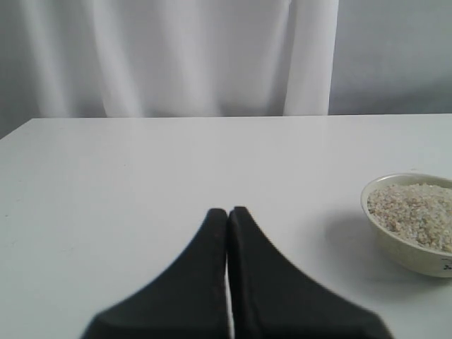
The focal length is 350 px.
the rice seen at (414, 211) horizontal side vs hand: Right.
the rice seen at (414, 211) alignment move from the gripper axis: Right by 182 mm / down by 99 mm.
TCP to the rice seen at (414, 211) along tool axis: 197 mm.
